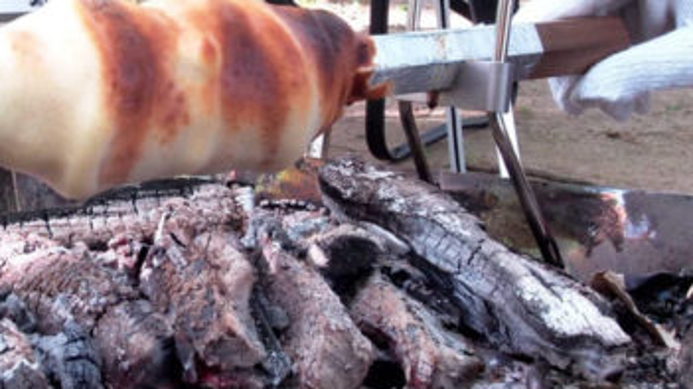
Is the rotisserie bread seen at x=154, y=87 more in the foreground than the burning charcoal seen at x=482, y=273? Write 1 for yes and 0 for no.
1
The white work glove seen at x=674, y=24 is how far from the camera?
101.3 cm
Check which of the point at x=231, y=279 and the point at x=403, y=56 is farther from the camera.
The point at x=231, y=279
